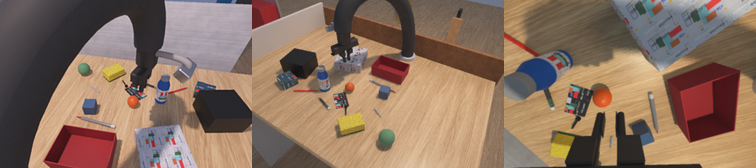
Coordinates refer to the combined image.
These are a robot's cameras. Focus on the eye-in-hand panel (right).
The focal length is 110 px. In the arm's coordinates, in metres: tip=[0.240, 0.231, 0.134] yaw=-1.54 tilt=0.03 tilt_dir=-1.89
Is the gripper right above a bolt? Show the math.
Bolt: at (577, 119)
Where the gripper would land: (612, 75)
Offset right in the image ≈ -0.096 m
Offset up in the image ≈ -0.110 m
Image right, in the arm's axes = (cos(yaw), sin(yaw)) = (cos(-1.54), sin(-1.54)) = (0.031, -1.000)
Image up, in the arm's axes = (-sin(yaw), cos(yaw)) = (1.000, 0.031)
Move = offset right × image right + offset up × image up = -0.096 × (0.031, -1.000) + (-0.110) × (1.000, 0.031) = (-0.113, 0.093) m
New position = tip + move = (0.240, 0.231) + (-0.113, 0.093) = (0.127, 0.324) m
Length of the move = √((-0.113)² + 0.093²) = 0.146 m
Lined up (within 0.02 m)? 0.146 ≥ 0.02, so no
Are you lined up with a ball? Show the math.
Ball: at (602, 97)
Where the gripper would land: (612, 75)
Offset right in the image ≈ -0.022 m
Offset up in the image ≈ -0.031 m
Image right, in the arm's axes = (cos(yaw), sin(yaw)) = (cos(-1.54), sin(-1.54)) = (0.031, -1.000)
Image up, in the arm's axes = (-sin(yaw), cos(yaw)) = (1.000, 0.031)
Move = offset right × image right + offset up × image up = -0.022 × (0.031, -1.000) + (-0.031) × (1.000, 0.031) = (-0.032, 0.021) m
New position = tip + move = (0.240, 0.231) + (-0.032, 0.021) = (0.208, 0.252) m
Length of the move = √((-0.032)² + 0.021²) = 0.038 m
Lined up (within 0.02 m)? 0.038 ≥ 0.02, so no
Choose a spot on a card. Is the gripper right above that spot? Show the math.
Card: at (578, 100)
Where the gripper would land: (612, 75)
Offset right in the image ≈ -0.087 m
Offset up in the image ≈ -0.060 m
Image right, in the arm's axes = (cos(yaw), sin(yaw)) = (cos(-1.54), sin(-1.54)) = (0.031, -1.000)
Image up, in the arm's axes = (-sin(yaw), cos(yaw)) = (1.000, 0.031)
Move = offset right × image right + offset up × image up = -0.087 × (0.031, -1.000) + (-0.060) × (1.000, 0.031) = (-0.063, 0.085) m
New position = tip + move = (0.240, 0.231) + (-0.063, 0.085) = (0.177, 0.316) m
Length of the move = √((-0.063)² + 0.085²) = 0.106 m
Lined up (within 0.02 m)? 0.106 ≥ 0.02, so no
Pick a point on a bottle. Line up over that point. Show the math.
Bottle: at (535, 75)
Where the gripper would land: (612, 75)
Offset right in the image ≈ -0.088 m
Offset up in the image ≈ 0.046 m
Image right, in the arm's axes = (cos(yaw), sin(yaw)) = (cos(-1.54), sin(-1.54)) = (0.031, -1.000)
Image up, in the arm's axes = (-sin(yaw), cos(yaw)) = (1.000, 0.031)
Move = offset right × image right + offset up × image up = -0.088 × (0.031, -1.000) + 0.046 × (1.000, 0.031) = (0.043, 0.089) m
New position = tip + move = (0.240, 0.231) + (0.043, 0.089) = (0.283, 0.320) m
Length of the move = √(0.043² + 0.089²) = 0.099 m
Lined up before the move (within 0.02 m)? 0.099 ≥ 0.02, so no
